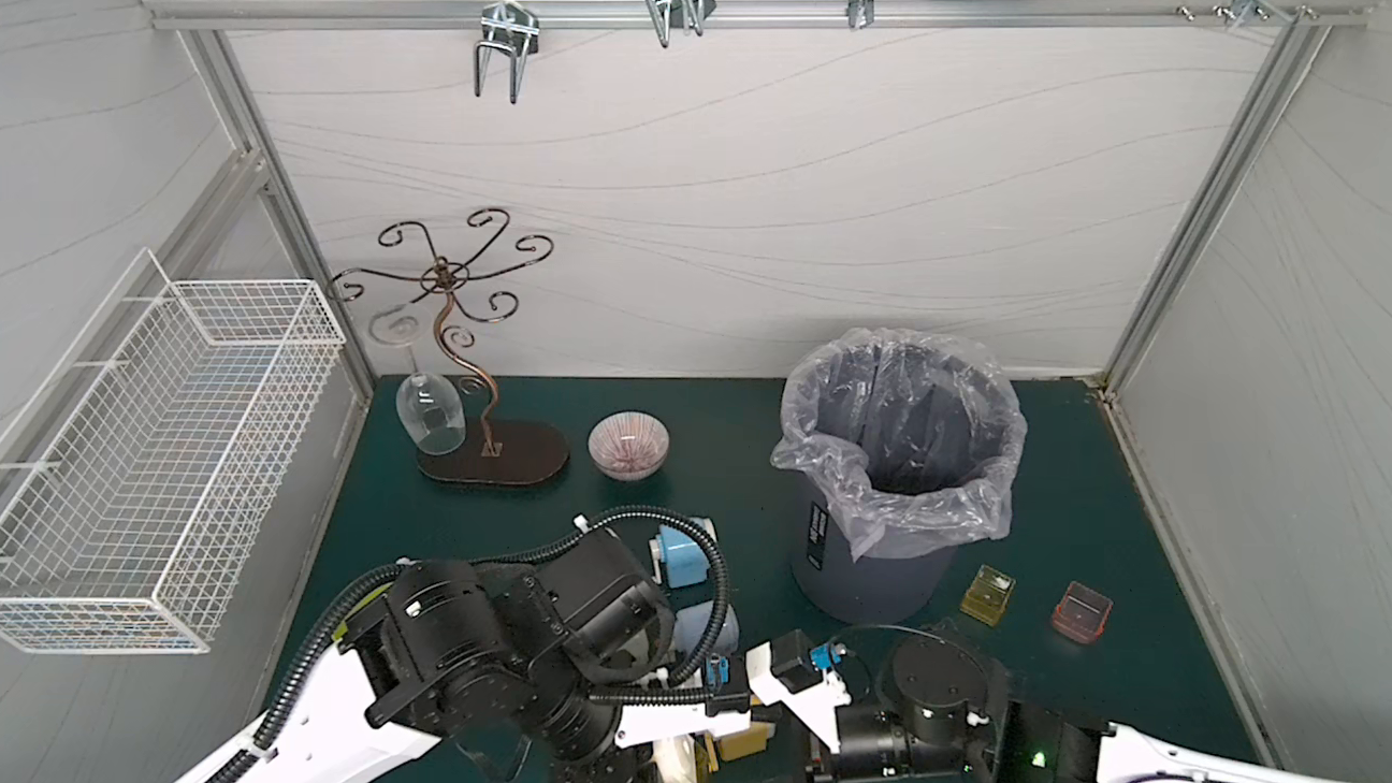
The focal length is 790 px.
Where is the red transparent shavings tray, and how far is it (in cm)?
(1082, 614), 97.5 cm
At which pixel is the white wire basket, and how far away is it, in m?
(125, 505), 0.698 m
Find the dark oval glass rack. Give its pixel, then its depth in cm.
(531, 454), 113.3 cm
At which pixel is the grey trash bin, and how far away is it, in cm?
(895, 590), 98.4 cm
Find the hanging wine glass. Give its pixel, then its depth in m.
(430, 411), 0.914 m
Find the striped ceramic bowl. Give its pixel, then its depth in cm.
(627, 445), 113.5 cm
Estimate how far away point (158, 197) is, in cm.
81.2
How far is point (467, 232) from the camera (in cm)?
95.4
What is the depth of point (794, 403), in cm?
82.8
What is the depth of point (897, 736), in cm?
57.0
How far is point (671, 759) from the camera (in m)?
0.556
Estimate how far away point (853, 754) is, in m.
0.573
